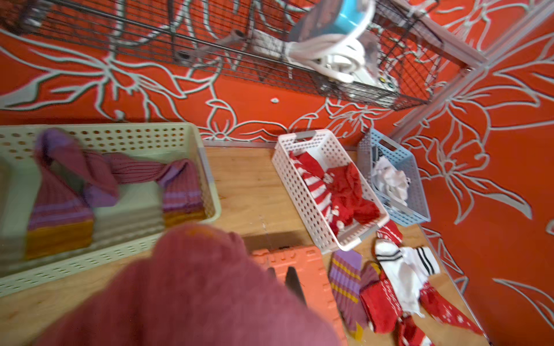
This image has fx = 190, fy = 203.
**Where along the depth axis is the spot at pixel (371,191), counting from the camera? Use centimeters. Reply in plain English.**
The spot at pixel (371,191) has a depth from the camera of 54.0 cm.

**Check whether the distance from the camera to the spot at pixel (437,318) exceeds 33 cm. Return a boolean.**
True

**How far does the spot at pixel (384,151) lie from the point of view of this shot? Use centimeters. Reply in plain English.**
The camera sees the spot at pixel (384,151) at a depth of 78.6 cm.

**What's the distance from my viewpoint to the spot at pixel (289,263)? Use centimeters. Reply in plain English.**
The camera sees the spot at pixel (289,263) at a depth of 36.5 cm.

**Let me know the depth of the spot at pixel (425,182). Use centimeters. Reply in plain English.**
The distance between the lens and the spot at pixel (425,182) is 73.6 cm.

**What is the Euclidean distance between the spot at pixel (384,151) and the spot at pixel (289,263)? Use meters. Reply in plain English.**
Measured point to point, the spot at pixel (384,151) and the spot at pixel (289,263) are 0.626 m apart.

